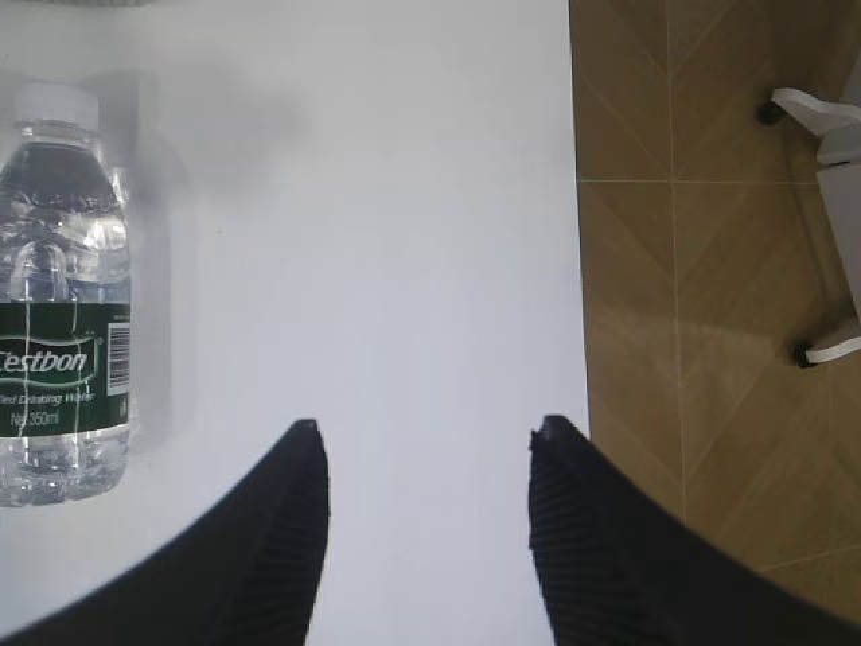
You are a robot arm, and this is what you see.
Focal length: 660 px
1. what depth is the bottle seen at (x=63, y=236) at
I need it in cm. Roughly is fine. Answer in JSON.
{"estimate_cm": 28}
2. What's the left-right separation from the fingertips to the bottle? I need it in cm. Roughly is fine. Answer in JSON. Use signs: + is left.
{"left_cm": 15}
